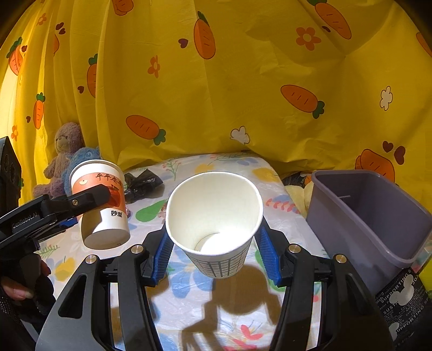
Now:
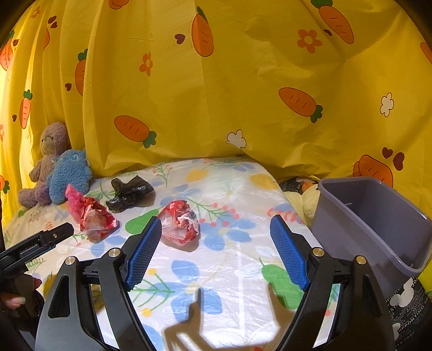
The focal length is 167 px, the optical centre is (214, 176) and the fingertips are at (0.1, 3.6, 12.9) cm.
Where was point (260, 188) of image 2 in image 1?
[262, 180]
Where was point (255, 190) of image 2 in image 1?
[256, 183]
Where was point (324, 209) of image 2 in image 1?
[319, 201]
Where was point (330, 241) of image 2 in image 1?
[325, 232]
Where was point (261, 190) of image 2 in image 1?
[262, 182]
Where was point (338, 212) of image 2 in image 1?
[331, 204]
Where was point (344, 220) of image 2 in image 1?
[337, 212]
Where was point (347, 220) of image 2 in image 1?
[339, 212]
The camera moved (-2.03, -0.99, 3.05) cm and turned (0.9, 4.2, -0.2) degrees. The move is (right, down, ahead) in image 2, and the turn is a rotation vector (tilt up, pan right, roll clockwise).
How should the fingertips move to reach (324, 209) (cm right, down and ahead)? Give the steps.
Match in image 1: (319, 201)
Lens distortion: too large to triangulate
Depth by eye ≈ 21.5 cm
Right of the camera ≈ 17.0 cm
Down from the camera ≈ 5.1 cm
From the fingertips = (right, down, depth) − fingertips = (17.0, 5.1, 21.5) − (0.1, 3.6, 12.9) = (16.9, 1.5, 8.6) cm
Between the fingers? no
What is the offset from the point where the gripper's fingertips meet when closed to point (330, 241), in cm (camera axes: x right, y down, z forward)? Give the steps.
Match in image 1: (325, 232)
Lens distortion: too large to triangulate
Depth by eye ≈ 19.6 cm
Right of the camera ≈ 17.8 cm
Down from the camera ≈ 10.0 cm
From the fingertips = (right, down, depth) − fingertips = (17.8, 10.0, 19.6) − (0.1, 3.6, 12.9) = (17.7, 6.4, 6.7) cm
Between the fingers? no
